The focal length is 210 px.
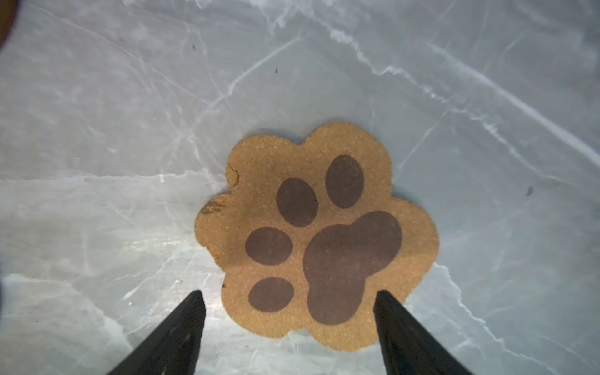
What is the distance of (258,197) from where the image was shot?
0.108 metres

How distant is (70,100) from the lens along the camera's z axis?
104 millimetres

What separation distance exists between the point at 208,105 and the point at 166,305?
108 mm

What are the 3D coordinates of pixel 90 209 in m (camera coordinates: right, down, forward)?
(-0.107, 0.014, 0.112)

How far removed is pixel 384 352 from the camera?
0.086 meters

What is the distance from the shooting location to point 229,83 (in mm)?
104

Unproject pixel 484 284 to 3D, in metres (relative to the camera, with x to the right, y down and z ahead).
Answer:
(0.113, 0.057, 0.124)

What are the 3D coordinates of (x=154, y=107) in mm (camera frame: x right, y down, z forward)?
(-69, -35, 105)

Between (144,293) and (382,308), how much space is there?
0.126 meters

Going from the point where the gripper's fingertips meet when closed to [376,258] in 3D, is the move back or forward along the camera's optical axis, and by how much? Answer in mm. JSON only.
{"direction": "forward", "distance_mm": 21}

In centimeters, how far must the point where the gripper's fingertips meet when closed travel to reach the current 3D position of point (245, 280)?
3.2

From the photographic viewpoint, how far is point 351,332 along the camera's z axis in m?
0.124

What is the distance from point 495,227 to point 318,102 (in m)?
0.119

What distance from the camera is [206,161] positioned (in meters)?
0.109

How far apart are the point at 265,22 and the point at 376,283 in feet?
0.457

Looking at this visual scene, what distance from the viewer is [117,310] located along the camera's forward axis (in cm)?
12.1

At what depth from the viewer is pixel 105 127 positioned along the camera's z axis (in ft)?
0.348

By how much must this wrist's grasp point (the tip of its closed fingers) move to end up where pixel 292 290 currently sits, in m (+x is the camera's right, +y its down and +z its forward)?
(0.001, 0.007, 0.023)

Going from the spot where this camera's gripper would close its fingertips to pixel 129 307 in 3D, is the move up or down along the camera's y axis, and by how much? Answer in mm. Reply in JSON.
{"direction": "down", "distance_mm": 17}

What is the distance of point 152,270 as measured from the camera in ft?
0.386

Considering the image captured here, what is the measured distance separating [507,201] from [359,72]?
4.17 inches

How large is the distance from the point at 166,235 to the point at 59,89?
85 millimetres
